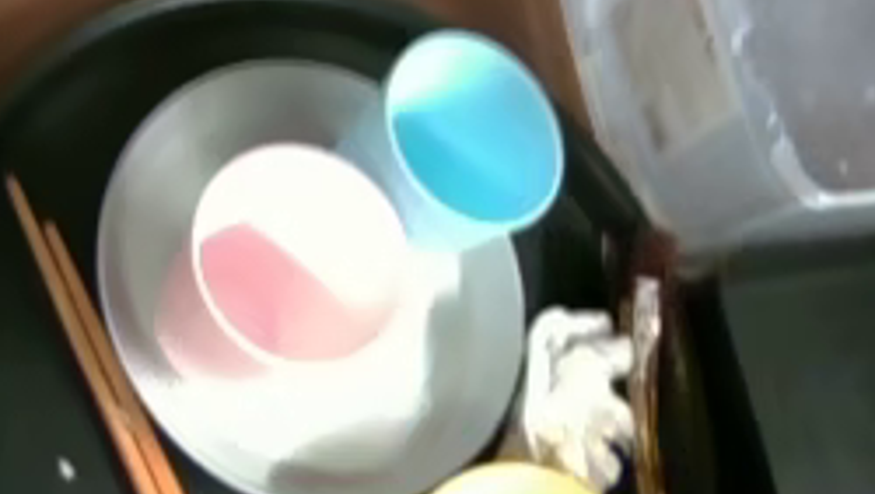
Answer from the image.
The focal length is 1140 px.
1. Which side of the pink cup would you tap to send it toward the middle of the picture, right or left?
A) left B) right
A
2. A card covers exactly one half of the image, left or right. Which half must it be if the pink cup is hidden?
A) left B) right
A
